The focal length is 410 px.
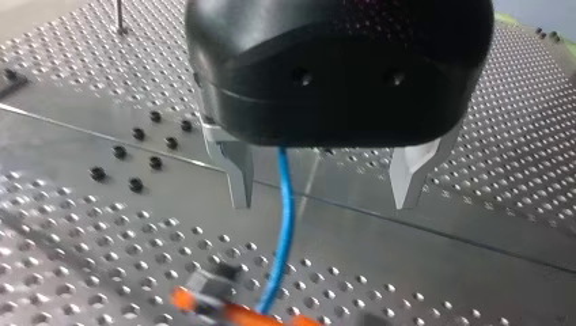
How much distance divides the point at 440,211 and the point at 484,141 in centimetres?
15.4

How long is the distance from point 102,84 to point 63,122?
0.072 m

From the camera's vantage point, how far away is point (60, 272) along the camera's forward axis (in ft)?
0.814

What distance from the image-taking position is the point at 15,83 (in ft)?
1.249

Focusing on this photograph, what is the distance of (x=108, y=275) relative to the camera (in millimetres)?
252

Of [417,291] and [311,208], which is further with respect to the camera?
[311,208]

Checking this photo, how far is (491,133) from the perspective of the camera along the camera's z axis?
0.484 metres

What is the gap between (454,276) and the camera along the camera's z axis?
1.002ft

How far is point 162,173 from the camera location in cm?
33.0

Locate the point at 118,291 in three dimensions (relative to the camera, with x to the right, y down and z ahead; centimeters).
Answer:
(-10.3, 6.8, 24.5)

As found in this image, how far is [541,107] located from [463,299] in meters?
0.393

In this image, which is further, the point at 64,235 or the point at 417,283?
the point at 417,283

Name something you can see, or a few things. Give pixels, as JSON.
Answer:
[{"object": "blue cable", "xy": [284, 224]}]

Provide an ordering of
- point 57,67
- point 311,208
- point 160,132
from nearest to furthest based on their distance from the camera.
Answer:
point 311,208, point 160,132, point 57,67

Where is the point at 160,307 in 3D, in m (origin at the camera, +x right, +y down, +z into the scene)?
(-0.077, 0.077, 0.241)

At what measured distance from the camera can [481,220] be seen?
36.1 cm

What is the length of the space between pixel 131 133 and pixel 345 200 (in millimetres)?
195

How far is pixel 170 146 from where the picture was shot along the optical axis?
1.166 feet
